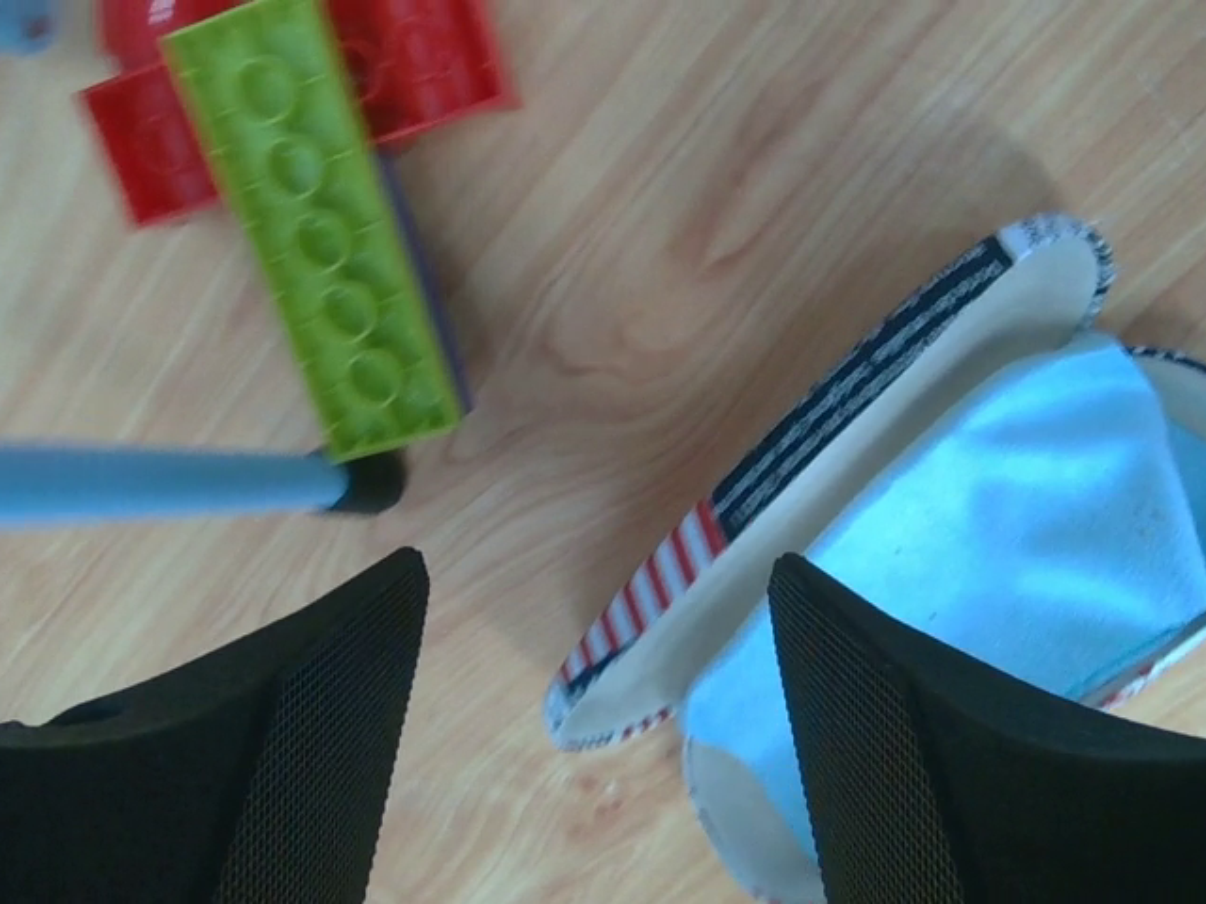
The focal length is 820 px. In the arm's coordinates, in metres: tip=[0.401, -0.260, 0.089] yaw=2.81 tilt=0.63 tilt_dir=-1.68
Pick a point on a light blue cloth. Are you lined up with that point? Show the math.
Light blue cloth: at (1018, 541)
Where the gripper would land, going straight down: (638, 464)
Gap right in the picture ~ 0.089 m
Gap up in the picture ~ -0.006 m
Picture right, in the arm's axes = (cos(yaw), sin(yaw)) = (cos(2.81), sin(2.81)) = (-0.946, 0.326)
Picture up, in the arm's axes = (-sin(yaw), cos(yaw)) = (-0.326, -0.946)
Move = gap right * picture right + gap up * picture up = 0.089 * (-0.946, 0.326) + (-0.006) * (-0.326, -0.946) = (-0.082, 0.035) m
Goal = tip + move = (0.401, -0.260) + (-0.082, 0.035) = (0.319, -0.225) m
Distance to move = sqrt((-0.082)**2 + 0.035**2) = 0.089 m
Lined up (within 0.02 m)? 0.089 >= 0.02, so no
